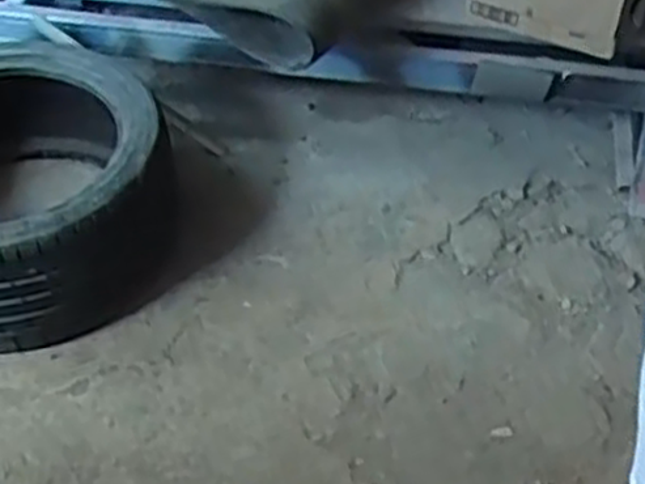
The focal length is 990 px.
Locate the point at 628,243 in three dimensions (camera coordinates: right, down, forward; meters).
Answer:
(0.567, 0.003, 1.854)

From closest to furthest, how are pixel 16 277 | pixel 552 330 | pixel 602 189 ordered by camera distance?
pixel 16 277 < pixel 552 330 < pixel 602 189

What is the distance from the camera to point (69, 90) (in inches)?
75.62

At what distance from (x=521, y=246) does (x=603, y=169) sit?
29.5cm

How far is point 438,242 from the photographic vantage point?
6.237ft

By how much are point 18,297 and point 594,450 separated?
0.959 metres

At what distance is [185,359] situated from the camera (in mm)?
1731

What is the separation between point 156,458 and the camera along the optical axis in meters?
1.596

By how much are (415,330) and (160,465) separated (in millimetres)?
511

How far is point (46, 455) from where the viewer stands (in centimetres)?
158.8

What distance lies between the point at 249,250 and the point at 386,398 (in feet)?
1.376

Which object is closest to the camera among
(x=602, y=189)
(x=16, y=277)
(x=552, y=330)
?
(x=16, y=277)

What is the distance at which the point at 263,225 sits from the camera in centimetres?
194.9

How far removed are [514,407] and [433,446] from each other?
161mm

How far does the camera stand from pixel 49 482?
5.075 feet

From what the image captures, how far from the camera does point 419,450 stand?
5.287 feet

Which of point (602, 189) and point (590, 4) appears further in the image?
point (602, 189)

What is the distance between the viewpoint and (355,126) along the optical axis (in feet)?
6.879

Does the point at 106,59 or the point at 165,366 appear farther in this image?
the point at 106,59

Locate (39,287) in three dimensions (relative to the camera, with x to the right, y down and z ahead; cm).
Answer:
(-46.4, 7.4, 161.7)

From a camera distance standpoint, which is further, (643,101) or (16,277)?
(643,101)

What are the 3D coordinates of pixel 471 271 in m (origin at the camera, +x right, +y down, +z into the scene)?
(0.278, 0.055, 1.864)

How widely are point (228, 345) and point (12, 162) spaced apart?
0.663 metres
